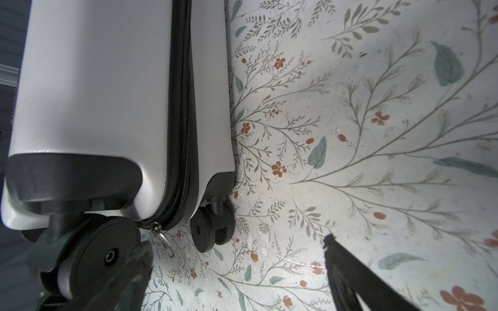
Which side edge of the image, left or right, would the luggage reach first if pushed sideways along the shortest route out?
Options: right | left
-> left
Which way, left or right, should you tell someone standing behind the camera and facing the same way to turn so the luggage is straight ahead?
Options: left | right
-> left
